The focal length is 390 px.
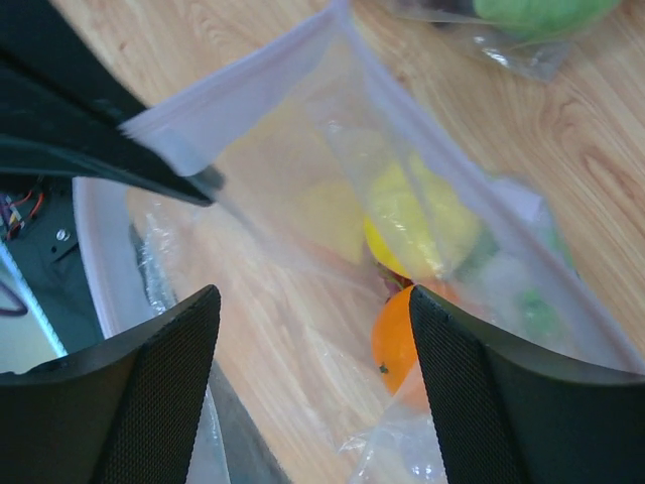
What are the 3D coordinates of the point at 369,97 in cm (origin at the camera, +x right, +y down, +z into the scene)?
(4.4, -12.2, 33.4)

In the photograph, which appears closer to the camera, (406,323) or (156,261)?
(406,323)

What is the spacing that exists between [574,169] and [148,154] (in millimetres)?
323

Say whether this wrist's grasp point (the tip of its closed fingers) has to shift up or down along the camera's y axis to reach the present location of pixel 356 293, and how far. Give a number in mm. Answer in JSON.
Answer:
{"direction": "down", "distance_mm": 26}

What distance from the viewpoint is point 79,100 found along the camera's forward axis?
72 mm

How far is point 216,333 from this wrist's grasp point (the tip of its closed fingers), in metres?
0.039

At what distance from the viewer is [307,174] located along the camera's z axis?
343 millimetres

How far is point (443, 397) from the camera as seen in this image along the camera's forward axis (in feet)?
0.358

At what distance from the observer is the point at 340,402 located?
1.111 ft

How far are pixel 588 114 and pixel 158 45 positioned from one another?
1.250 feet

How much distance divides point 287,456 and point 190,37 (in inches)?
15.62

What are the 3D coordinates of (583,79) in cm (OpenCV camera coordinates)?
(20.6, -12.5, 29.9)

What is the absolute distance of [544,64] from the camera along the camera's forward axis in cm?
29.9

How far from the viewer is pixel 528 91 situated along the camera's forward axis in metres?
0.307

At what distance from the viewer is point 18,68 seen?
6.5cm

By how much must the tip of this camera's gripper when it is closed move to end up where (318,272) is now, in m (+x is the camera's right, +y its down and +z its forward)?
(0.002, 0.008, 0.193)

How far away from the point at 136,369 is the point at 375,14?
34.5 cm

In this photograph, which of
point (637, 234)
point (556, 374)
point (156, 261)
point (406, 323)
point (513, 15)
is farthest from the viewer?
point (156, 261)

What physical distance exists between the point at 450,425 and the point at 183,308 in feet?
0.270

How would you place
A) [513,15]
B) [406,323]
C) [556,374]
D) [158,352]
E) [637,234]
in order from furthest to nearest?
[637,234] > [513,15] > [406,323] > [158,352] > [556,374]

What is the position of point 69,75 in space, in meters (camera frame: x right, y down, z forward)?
(-0.045, -0.030, 0.069)

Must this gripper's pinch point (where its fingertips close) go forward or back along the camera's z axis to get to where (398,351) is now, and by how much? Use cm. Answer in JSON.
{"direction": "forward", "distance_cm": 6.9}

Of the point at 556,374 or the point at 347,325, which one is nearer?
the point at 556,374

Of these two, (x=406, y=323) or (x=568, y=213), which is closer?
(x=406, y=323)

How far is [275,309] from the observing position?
350 millimetres

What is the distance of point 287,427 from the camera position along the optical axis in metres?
0.348

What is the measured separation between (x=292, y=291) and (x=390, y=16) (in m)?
0.251
